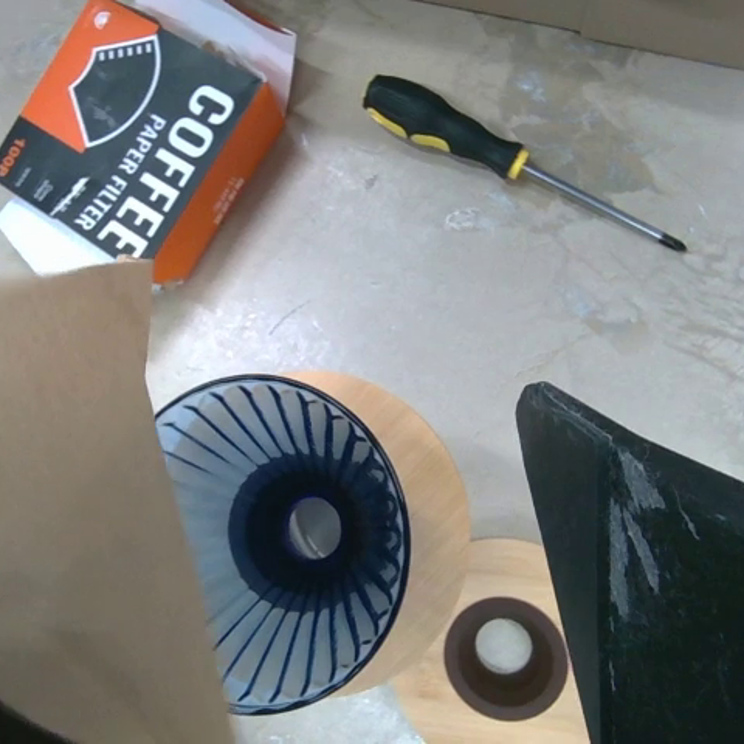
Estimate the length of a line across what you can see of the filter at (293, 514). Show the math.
Actual size: about 9.1 cm
Edge pixels: (257, 375), (339, 688)
Size in the image = sqrt((339 - 257)^2 + (688 - 375)^2) = 324 px
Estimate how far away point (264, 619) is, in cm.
22.9
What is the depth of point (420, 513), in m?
0.242
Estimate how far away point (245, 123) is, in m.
0.382
